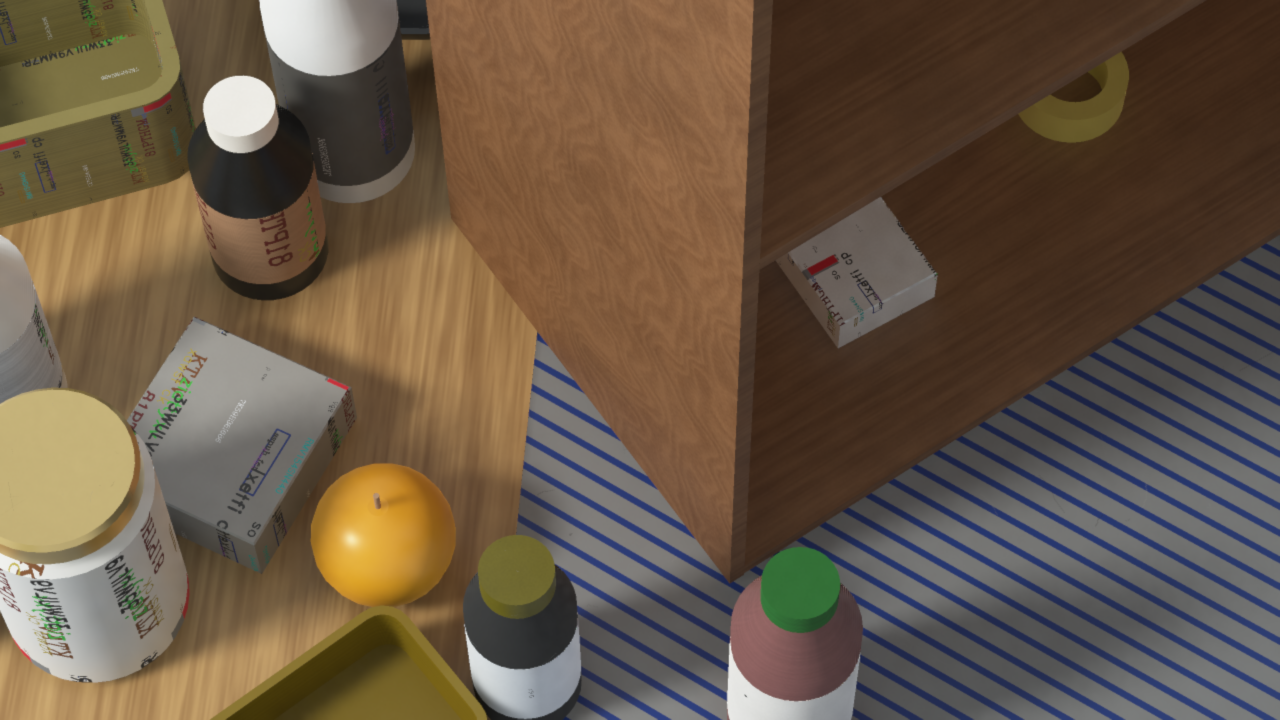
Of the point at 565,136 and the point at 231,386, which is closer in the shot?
the point at 565,136

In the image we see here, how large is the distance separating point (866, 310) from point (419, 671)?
24.9 centimetres

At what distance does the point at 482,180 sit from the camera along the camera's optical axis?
138.3 centimetres

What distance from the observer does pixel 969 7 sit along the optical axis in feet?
3.919

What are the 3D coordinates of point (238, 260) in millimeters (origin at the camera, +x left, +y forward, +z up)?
(175, 1417, 43)

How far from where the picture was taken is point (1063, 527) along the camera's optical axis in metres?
1.390

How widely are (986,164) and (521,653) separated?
0.345 meters

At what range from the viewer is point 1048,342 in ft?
4.671

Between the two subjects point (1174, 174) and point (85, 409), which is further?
point (1174, 174)

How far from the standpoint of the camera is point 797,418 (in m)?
1.407

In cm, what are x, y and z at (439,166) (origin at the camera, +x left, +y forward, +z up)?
(9.1, 147.8, 8.8)

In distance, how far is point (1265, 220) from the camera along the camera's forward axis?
1452 millimetres

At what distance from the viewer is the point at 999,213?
57.28 inches

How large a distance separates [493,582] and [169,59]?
0.315 meters

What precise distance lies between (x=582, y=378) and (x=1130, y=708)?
27.4 cm

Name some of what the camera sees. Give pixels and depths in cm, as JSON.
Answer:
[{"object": "bottle", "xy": [522, 633], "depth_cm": 127.0}, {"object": "box", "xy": [239, 440], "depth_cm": 137.8}]

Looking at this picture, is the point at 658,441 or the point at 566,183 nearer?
the point at 566,183

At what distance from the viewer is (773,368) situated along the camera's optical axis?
1419 millimetres
